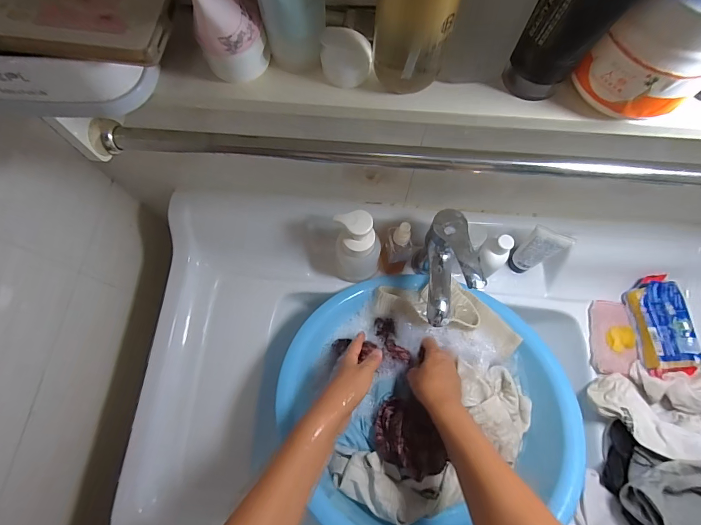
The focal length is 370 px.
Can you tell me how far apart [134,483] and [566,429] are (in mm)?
561

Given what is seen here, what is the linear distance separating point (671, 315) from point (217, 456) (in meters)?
0.686

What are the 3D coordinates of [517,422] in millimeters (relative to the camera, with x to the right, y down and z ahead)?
(233, 224, 513)

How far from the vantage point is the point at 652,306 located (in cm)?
54.1

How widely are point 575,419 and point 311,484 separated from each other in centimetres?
33.2

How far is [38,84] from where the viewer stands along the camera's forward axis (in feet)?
0.701

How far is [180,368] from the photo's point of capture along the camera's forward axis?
0.544 metres

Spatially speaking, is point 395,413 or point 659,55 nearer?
point 659,55

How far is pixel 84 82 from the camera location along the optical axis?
213 millimetres

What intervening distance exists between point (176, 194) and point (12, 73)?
0.365m

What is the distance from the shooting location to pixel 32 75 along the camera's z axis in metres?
0.210

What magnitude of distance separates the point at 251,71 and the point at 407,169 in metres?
0.281

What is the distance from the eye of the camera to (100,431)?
23.04 inches

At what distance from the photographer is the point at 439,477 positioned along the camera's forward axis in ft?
1.595

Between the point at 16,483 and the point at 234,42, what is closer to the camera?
the point at 234,42

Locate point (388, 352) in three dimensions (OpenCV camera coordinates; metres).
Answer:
(0.058, 0.136, 0.554)

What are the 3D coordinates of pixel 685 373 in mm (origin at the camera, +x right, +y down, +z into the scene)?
(485, 161, 532)

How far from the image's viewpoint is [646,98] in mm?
208

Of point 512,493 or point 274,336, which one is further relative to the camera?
point 274,336

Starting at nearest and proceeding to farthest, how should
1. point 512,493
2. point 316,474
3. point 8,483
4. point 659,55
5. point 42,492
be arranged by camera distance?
1. point 659,55
2. point 512,493
3. point 316,474
4. point 8,483
5. point 42,492

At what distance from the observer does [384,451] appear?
47.7cm

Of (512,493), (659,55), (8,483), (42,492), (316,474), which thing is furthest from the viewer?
(42,492)

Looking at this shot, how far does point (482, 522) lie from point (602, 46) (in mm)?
383
